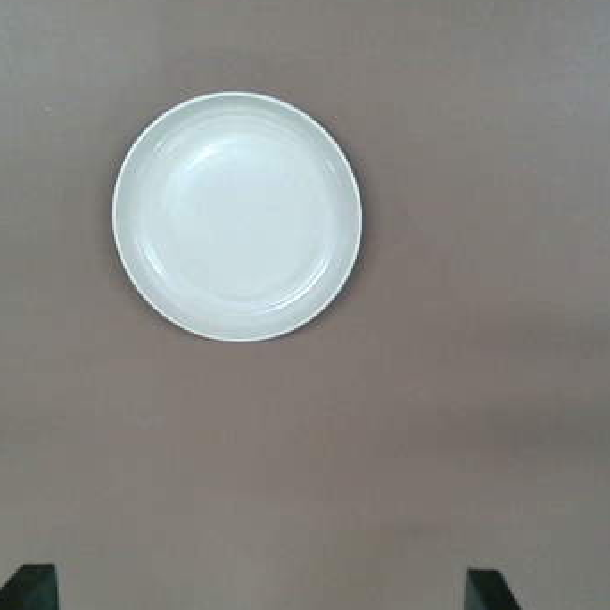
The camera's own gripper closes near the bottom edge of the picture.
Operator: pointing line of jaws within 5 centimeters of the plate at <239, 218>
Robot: no
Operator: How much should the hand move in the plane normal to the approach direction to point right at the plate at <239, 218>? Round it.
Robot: left: 5 centimeters, up: 11 centimeters
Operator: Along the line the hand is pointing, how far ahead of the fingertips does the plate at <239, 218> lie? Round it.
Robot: 42 centimeters
